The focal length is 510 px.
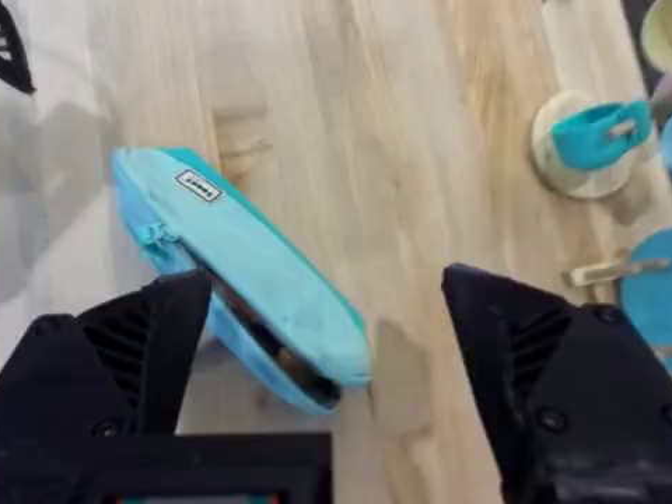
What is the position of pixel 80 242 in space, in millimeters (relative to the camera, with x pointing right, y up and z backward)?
(-199, 7, -393)

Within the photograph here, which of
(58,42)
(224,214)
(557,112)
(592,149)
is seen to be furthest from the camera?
(557,112)

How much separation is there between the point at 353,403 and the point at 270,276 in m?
0.139

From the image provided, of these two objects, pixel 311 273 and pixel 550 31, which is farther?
pixel 550 31

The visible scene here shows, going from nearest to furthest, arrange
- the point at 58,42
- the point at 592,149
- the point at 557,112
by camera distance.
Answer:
the point at 592,149 → the point at 58,42 → the point at 557,112

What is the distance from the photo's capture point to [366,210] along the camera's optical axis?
43.3 centimetres

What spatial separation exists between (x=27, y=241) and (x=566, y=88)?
48.4cm

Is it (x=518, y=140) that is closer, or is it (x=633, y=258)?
(x=633, y=258)

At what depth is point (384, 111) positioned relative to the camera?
450mm

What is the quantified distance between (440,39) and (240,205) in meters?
0.249

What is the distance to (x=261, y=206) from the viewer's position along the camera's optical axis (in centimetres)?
42.0

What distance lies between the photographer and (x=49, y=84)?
40.9 centimetres

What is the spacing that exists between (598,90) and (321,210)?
11.47 inches

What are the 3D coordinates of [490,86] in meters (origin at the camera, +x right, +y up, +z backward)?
(0.141, 0.152, -0.470)

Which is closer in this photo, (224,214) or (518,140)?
(224,214)

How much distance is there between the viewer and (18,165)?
395 millimetres

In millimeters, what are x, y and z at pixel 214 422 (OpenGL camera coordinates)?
(-92, -129, -388)

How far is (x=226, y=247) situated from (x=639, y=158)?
39.3 centimetres

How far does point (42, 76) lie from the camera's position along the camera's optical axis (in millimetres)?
409

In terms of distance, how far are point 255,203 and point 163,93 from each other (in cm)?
12.2

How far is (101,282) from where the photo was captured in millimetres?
391

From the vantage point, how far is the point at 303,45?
1.471 ft

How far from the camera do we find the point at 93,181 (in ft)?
1.320
